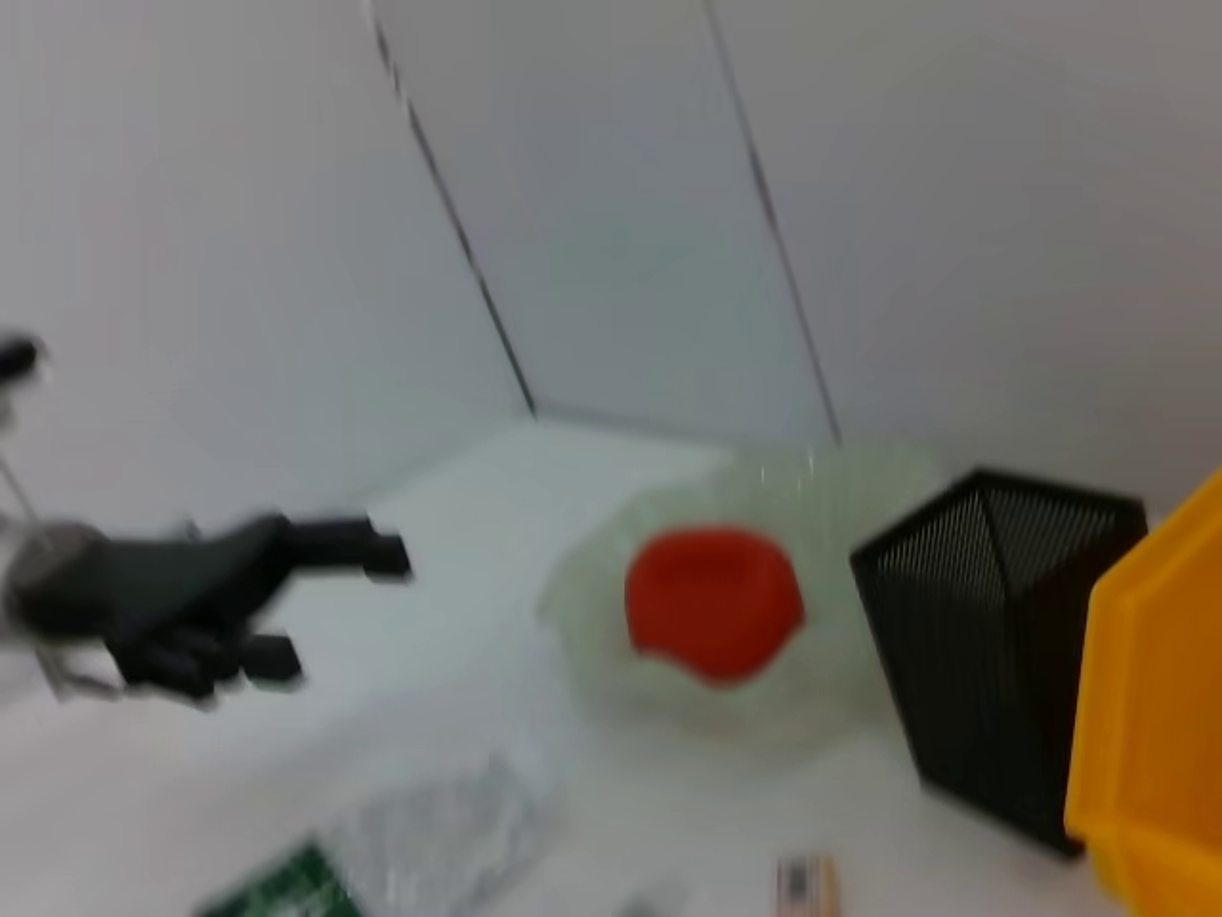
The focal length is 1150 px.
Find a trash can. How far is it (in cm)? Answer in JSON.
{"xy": [986, 658], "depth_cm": 38.4}
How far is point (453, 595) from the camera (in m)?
0.70
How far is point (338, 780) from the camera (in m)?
0.57
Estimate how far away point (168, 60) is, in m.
0.84
